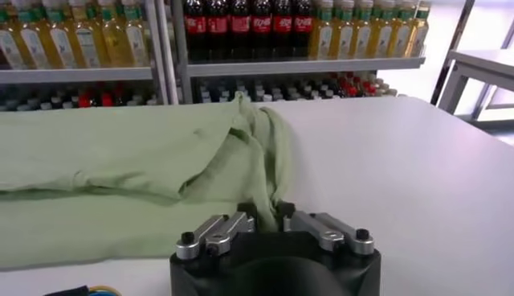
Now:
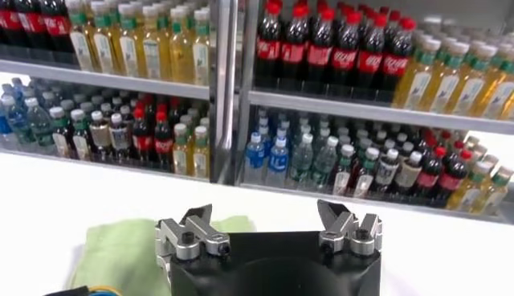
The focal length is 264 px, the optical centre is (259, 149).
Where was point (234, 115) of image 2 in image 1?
[177, 90]
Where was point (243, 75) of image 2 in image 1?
[179, 52]
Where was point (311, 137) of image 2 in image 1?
[249, 97]
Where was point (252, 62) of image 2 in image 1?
[184, 39]
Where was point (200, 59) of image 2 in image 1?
[136, 42]
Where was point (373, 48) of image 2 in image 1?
[283, 12]
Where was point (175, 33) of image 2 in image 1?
[106, 20]
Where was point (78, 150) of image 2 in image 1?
hidden
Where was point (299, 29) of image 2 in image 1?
[219, 3]
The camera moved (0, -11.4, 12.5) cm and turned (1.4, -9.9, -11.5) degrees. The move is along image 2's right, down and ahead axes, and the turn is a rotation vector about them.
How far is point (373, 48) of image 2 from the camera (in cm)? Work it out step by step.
Same point in image 1: (283, 12)
Lens distortion: small
With the camera's turn undone = (283, 12) rotated by (-1.4, 9.9, 11.5) degrees = (357, 27)
Parallax in y = 27 - 48 = -21 px
Pixels from centre = 27 - 149 = -122 px
Depth = (focal length · move down - pixels from centre · move ahead) / parallax = (264 · (-11.4) - (-122) · 12.5) / (-21) = (-3009.6 - (-1525)) / (-21) = -1484.6 / (-21) = 70.7 cm
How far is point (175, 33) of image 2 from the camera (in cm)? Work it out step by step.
Same point in image 1: (106, 20)
Lens distortion: small
With the camera's turn undone = (106, 20) rotated by (-1.4, 9.9, 11.5) degrees = (188, 15)
Parallax in y = 15 - 33 = -18 px
Pixels from centre = 15 - 149 = -134 px
Depth = (focal length · move down - pixels from centre · move ahead) / parallax = (264 · (-11.4) - (-134) · 12.5) / (-18) = (-3009.6 - (-1675)) / (-18) = -1334.6 / (-18) = 74.1 cm
